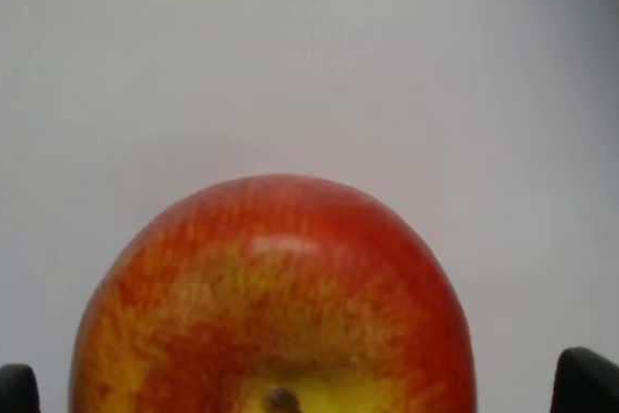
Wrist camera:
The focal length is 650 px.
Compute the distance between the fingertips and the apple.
Roughly 1.9 cm
